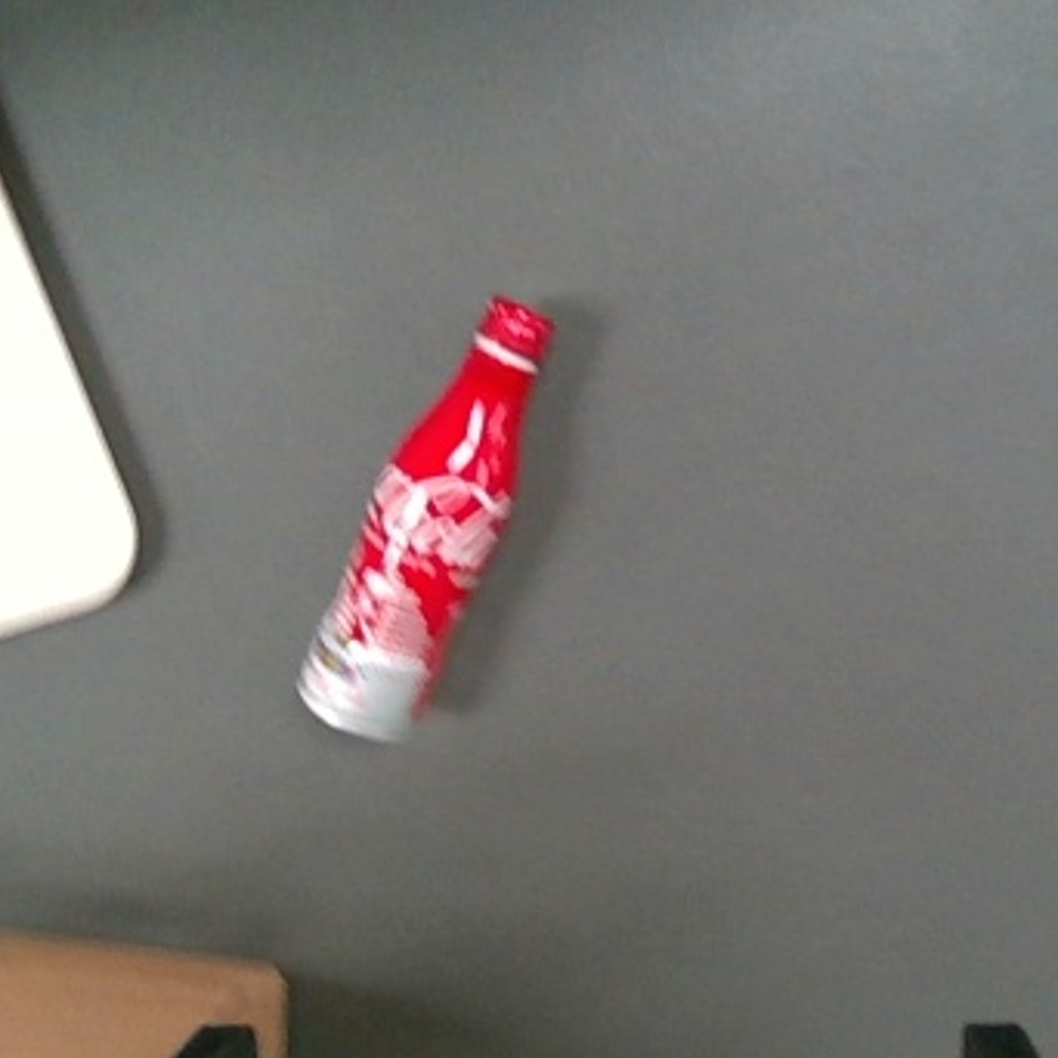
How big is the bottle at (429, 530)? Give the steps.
Actual size ≈ 18.7 cm
Opposite edges: (341, 729), (528, 308)
Size in pixels = √((528 − 341)² + (729 − 308)²) = 461 px
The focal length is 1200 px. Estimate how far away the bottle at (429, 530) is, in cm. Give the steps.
Depth = focal length × actual size / size in pixels = 1200 × 18.7 / 461 = 48.7 cm
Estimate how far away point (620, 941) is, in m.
0.57
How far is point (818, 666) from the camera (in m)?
0.54
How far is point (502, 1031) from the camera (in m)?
0.58
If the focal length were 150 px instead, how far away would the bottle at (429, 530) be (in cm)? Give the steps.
Depth = focal length × actual size / size in pixels = 150 × 18.7 / 461 = 6.1 cm
